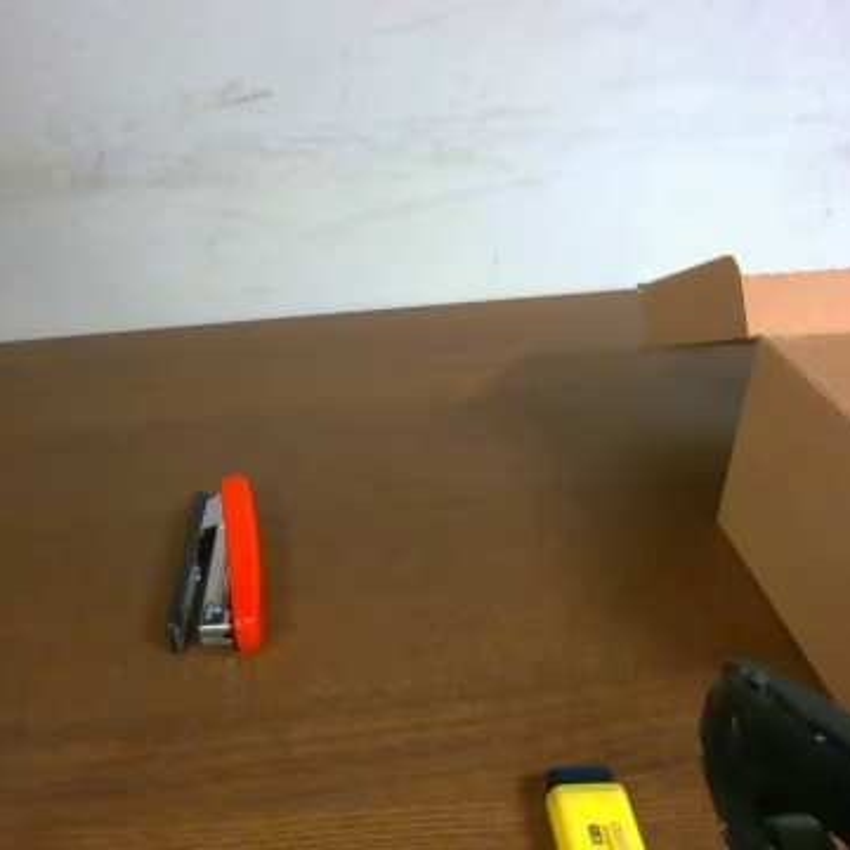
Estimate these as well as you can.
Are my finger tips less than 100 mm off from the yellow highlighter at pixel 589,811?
No.
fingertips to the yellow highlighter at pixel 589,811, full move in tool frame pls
Right: 81 mm, down: 143 mm, forward: 93 mm.
